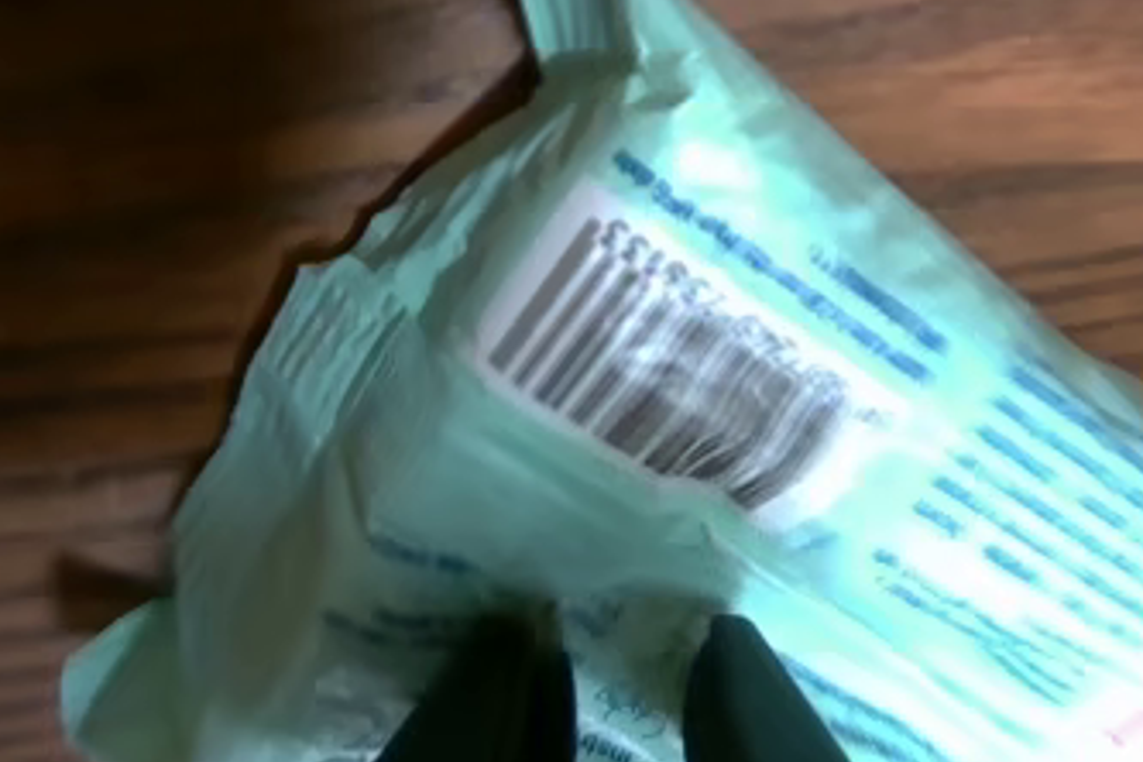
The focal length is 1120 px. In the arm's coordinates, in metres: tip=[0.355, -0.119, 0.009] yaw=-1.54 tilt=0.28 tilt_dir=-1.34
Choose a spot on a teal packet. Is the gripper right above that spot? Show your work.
Teal packet: at (653, 396)
Spot straight below the gripper: (582, 678)
Offset right in the image ≈ 0.007 m
Offset up in the image ≈ 0.026 m
Image right, in the arm's axes = (cos(yaw), sin(yaw)) = (cos(-1.54), sin(-1.54)) = (0.031, -1.000)
Image up, in the arm's axes = (-sin(yaw), cos(yaw)) = (1.000, 0.031)
Move = offset right × image right + offset up × image up = 0.007 × (0.031, -1.000) + 0.026 × (1.000, 0.031) = (0.026, -0.006) m
Goal = tip + move = (0.355, -0.119) + (0.026, -0.006) = (0.381, -0.125) m
Length of the move = √(0.026² + (-0.006)²) = 0.027 m
Lined up (within 0.02 m)? 0.027 ≥ 0.02, so no
